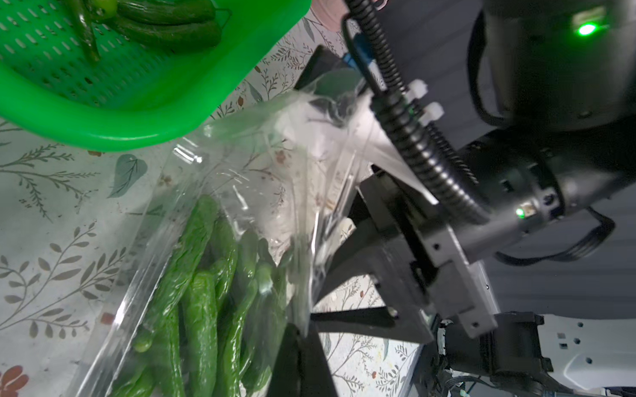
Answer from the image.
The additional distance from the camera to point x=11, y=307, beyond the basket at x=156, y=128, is 0.9 inches.
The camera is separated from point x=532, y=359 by 15.0 inches.
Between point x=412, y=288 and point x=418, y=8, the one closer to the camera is point x=412, y=288.
